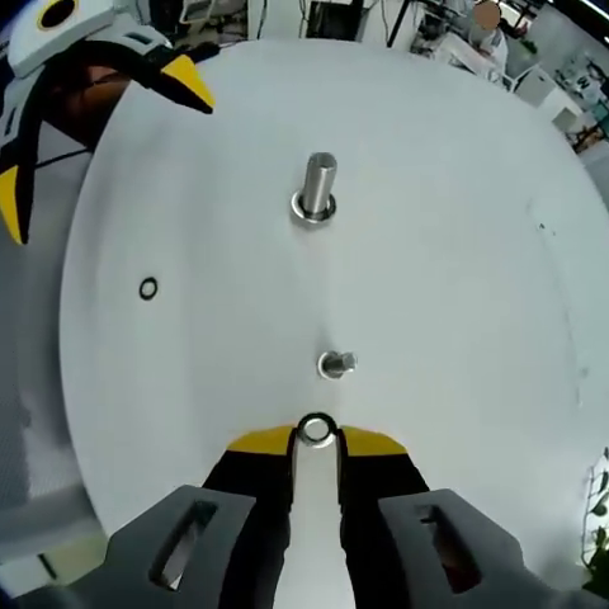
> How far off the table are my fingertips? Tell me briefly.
The drop is 5.4 centimeters.
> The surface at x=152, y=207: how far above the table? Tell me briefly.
Its height is 0.0 centimeters.
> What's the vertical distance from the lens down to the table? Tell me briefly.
The camera is at 18.9 centimeters.
